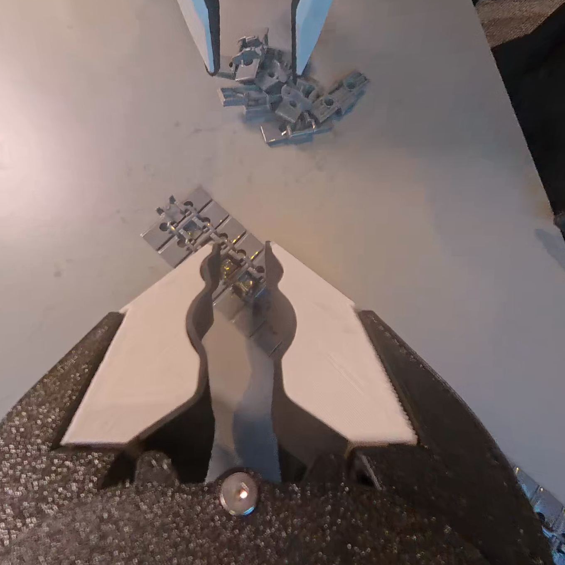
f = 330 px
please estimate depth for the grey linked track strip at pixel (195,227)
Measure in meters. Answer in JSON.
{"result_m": 0.163}
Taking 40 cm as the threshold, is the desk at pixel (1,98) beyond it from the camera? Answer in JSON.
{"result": false}
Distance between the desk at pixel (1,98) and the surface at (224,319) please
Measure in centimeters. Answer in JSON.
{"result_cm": 16.8}
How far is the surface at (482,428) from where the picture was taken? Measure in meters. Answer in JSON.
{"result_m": 0.070}
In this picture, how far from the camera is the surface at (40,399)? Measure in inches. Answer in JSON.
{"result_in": 2.6}
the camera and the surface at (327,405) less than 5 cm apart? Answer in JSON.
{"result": false}
